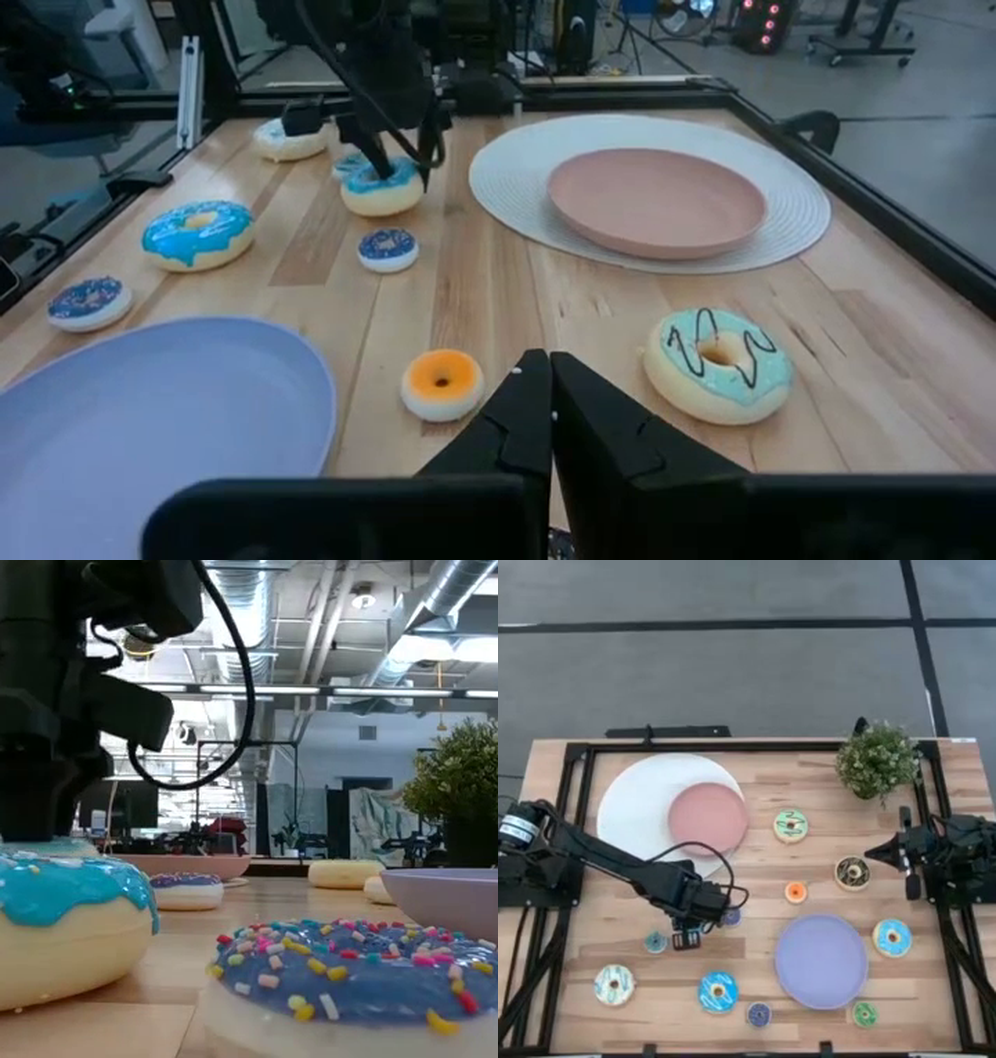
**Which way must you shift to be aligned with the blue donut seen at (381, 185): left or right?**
left

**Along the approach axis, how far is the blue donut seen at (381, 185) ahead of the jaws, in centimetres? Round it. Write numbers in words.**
thirty-seven centimetres

